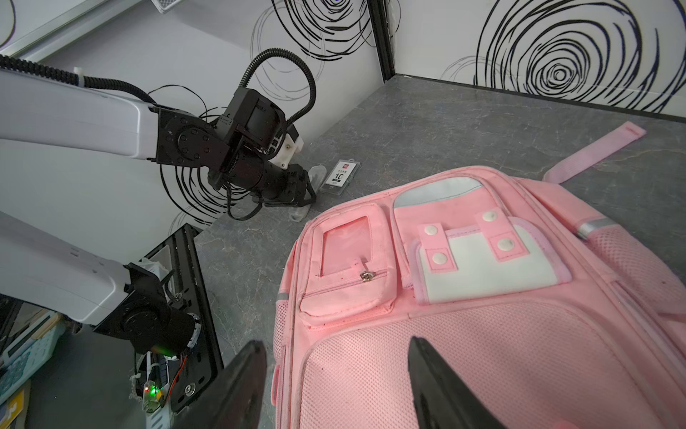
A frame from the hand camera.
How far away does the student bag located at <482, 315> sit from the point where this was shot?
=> Its depth is about 18.2 centimetres.
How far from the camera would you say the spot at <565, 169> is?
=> Approximately 34.3 centimetres.
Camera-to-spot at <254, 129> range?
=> 33.2 centimetres or so.
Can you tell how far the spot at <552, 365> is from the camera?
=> I'd estimate 15.1 centimetres.
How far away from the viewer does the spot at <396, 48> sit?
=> Depth: 71.4 centimetres.
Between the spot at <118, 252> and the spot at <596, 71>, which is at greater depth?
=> That would be the spot at <118, 252>.
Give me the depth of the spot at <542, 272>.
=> That's 19.6 centimetres.
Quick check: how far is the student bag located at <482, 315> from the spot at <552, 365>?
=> roughly 4.4 centimetres
